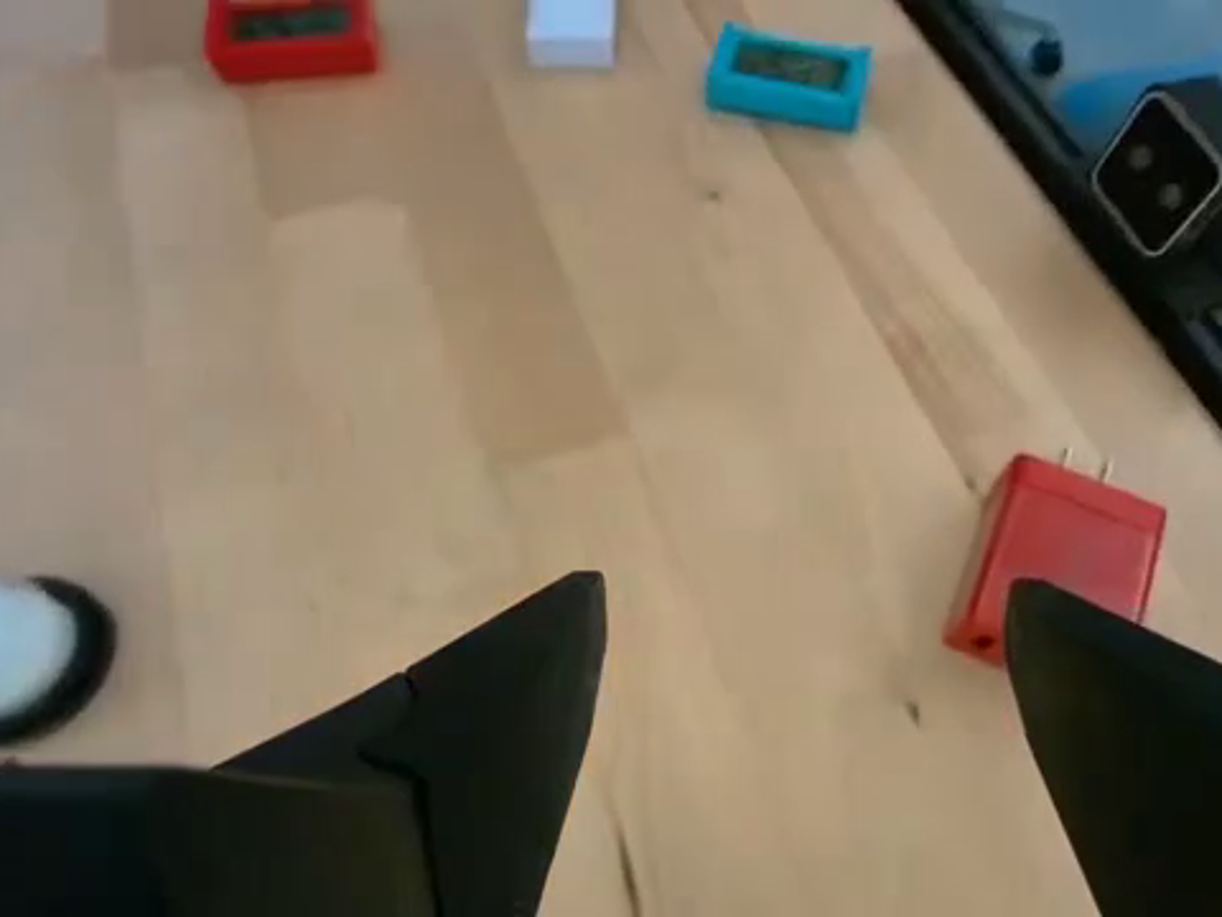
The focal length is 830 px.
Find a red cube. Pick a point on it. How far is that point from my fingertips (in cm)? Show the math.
Where the fingertips would meet: at (801, 611), depth ≈ 11.0 cm
Red cube: at (1062, 554), depth ≈ 22.5 cm
Forward = object depth - fingertip depth = 22.5 - 11.0 = 11.5 cm
Right of the fingertips ≈ 8.2 cm
Down from the fingertips ≈ 0.5 cm
Distance = √(forward² + right² + down²) = √(11.5² + 8.2² + 0.5²) = 14.1 cm
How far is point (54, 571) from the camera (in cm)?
23.8
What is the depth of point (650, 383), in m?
0.28
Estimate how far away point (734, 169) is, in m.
0.32
